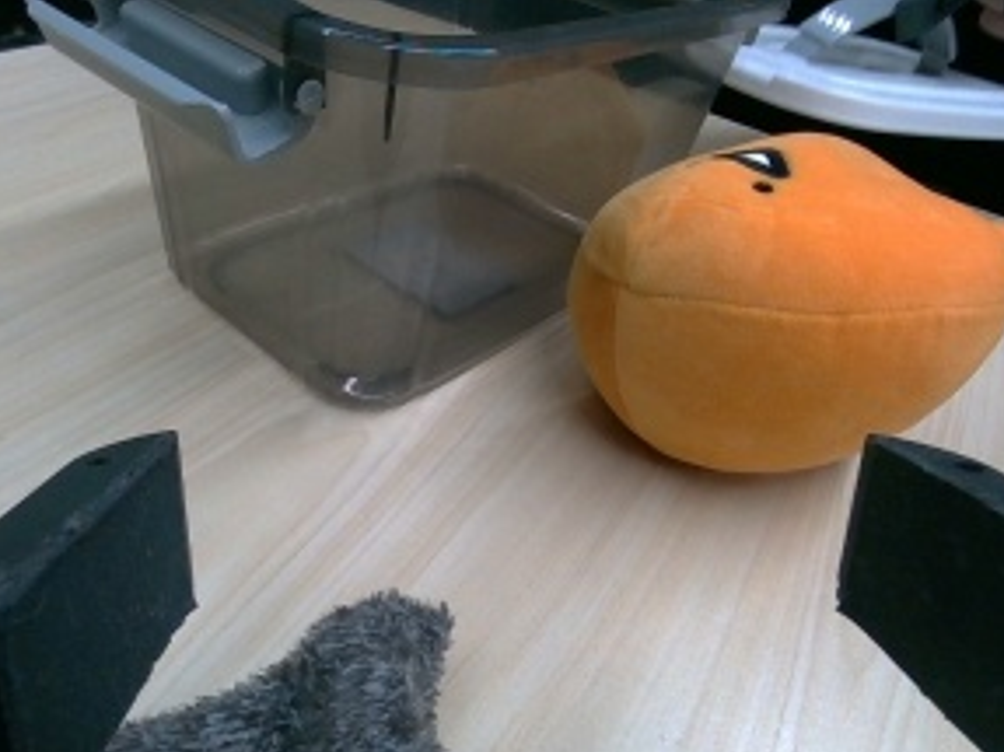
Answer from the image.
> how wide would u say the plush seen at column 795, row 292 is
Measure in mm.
117mm
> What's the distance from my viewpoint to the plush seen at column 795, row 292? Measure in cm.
20.6cm
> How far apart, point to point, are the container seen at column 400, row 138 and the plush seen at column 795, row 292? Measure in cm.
11.4cm
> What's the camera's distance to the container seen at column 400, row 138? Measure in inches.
7.6in
